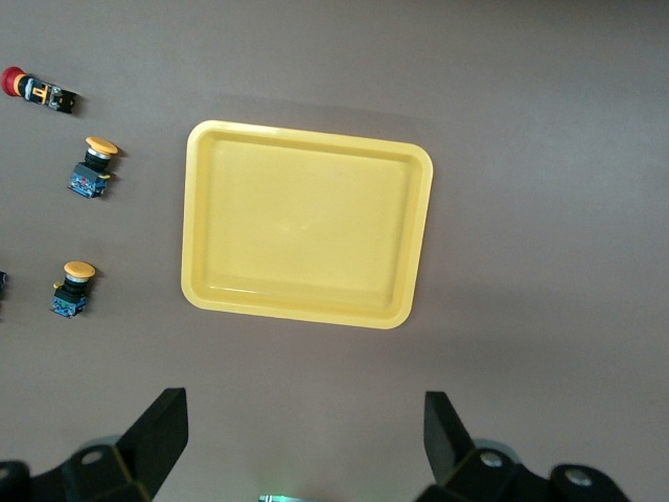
### What's the sideways correction so the jaws line up with the yellow tray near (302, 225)? Reply in plain English.
Probably 1.4in to the left.

### Quick one: depth of the yellow tray? Reply in plain English.
23.3in or so.

